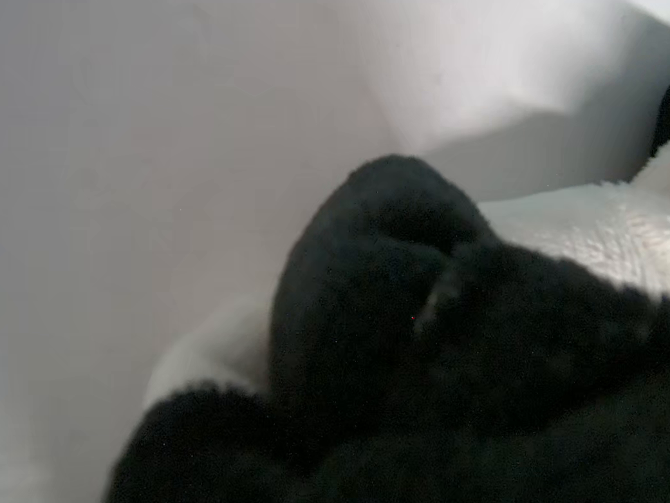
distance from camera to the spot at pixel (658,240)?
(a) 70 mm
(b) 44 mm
a
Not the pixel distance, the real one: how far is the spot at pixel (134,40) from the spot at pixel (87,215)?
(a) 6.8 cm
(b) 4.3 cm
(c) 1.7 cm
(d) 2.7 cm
d
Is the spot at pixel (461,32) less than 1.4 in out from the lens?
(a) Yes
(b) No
b
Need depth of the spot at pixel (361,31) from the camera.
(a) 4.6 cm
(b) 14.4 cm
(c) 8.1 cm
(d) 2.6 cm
c
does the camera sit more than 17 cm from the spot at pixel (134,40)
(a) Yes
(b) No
b
